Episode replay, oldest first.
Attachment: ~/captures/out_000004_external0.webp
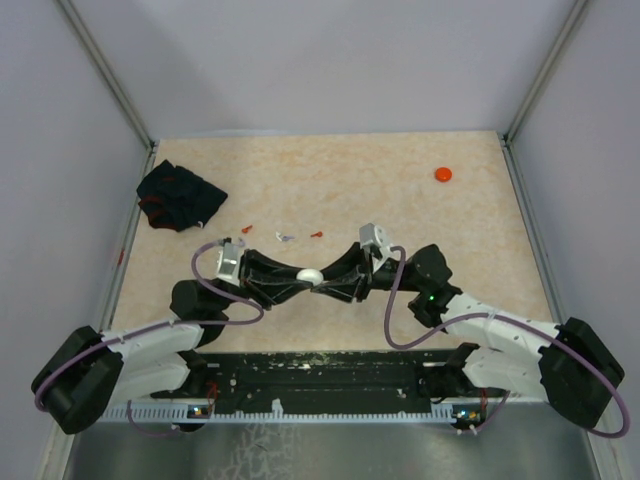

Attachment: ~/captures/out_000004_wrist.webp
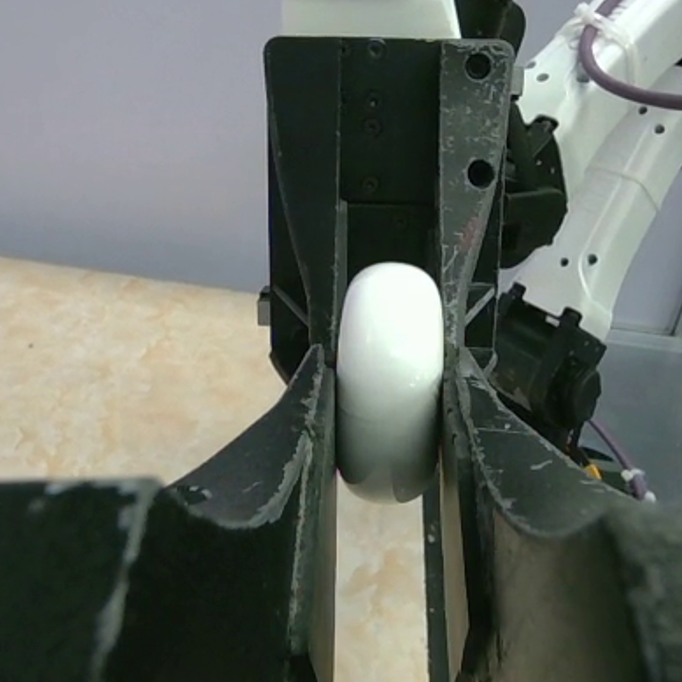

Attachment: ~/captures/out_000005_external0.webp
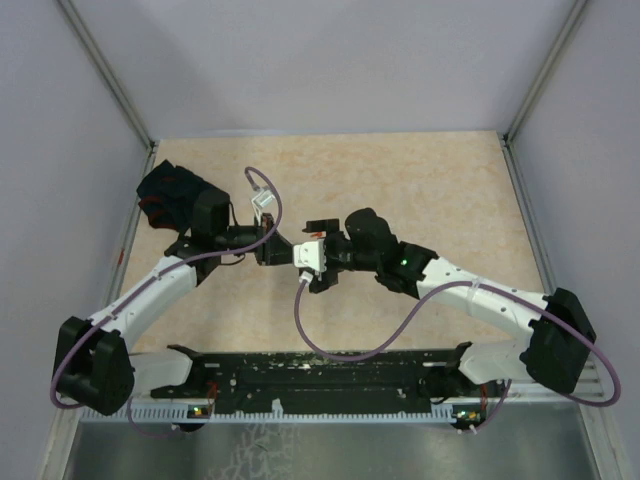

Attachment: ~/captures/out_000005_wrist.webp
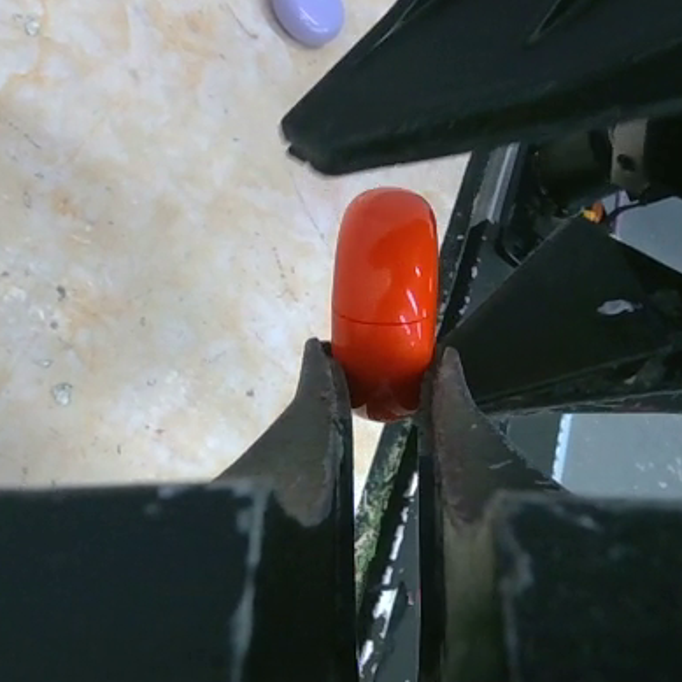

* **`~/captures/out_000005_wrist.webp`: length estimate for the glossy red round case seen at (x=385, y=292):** 1.8 in
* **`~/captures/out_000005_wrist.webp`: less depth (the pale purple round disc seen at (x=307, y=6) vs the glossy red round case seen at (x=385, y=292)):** The glossy red round case
